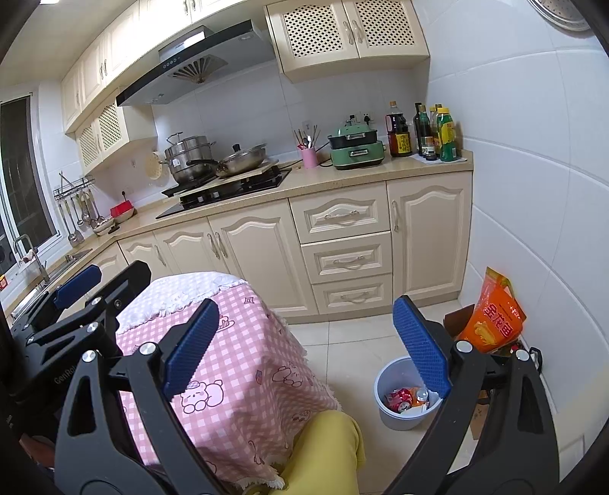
Judging by eye, the spot at (x=295, y=101) is 50.0 inches from the camera.
The range from the camera to the spot at (x=368, y=401) is 30.8 inches.
Relative to the camera, the spot at (x=407, y=57) sits at a depth of 33.3 inches.
The distance between the camera and the spot at (x=110, y=198) comes out to 63.0 inches.
For the spot at (x=149, y=315) versus the spot at (x=215, y=74), the deeper object is the spot at (x=215, y=74).
Along the camera's viewing axis, the spot at (x=282, y=311) is 49.5 inches out.
The straight-line distance between the spot at (x=368, y=401) and the spot at (x=295, y=101) is 64.0 inches.
The direct distance between the spot at (x=407, y=57) and the spot at (x=110, y=198) works out to 98.9 inches.
